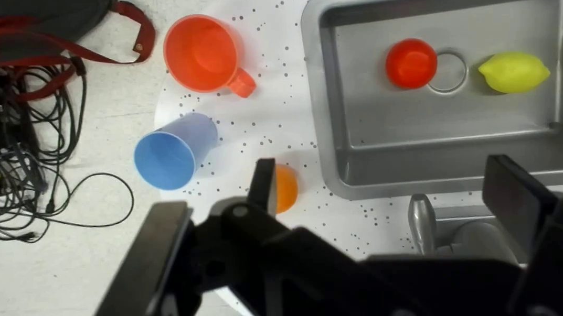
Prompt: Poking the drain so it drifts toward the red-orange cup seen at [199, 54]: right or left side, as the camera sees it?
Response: right

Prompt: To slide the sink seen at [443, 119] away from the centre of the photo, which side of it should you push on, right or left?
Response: left

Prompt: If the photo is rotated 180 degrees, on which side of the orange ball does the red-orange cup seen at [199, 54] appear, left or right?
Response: right

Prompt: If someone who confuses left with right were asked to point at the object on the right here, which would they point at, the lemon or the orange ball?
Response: the orange ball

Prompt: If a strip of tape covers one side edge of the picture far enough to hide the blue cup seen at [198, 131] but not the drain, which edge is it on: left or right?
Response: left

